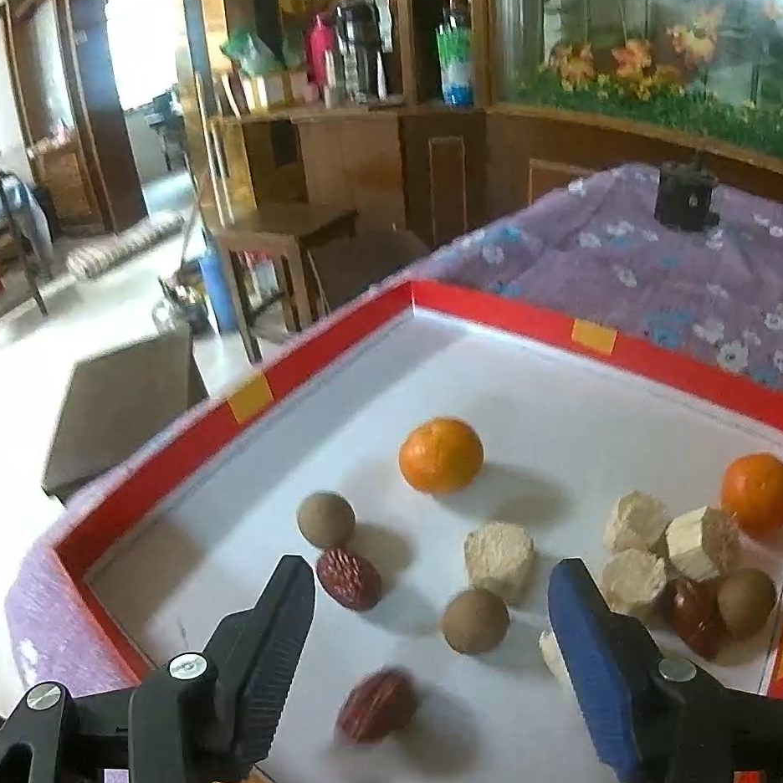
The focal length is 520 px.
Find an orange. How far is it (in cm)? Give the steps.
Location: (442, 453)
Endpoints: (403, 475), (479, 438)
Span in pixels = √((479 − 403)² + (475 − 438)²) = 85 px
Real span ≈ 3.3 cm
Depth = focal length × real span / span in pixels = 520 × 3.3 / 85 = 20.2 cm
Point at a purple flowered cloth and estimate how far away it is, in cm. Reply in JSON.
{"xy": [591, 253], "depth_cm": 40.1}
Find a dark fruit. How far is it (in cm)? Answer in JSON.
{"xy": [382, 703], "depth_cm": 14.0}
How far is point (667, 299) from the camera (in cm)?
34.2
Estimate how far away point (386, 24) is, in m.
1.291
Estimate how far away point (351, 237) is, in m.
1.332
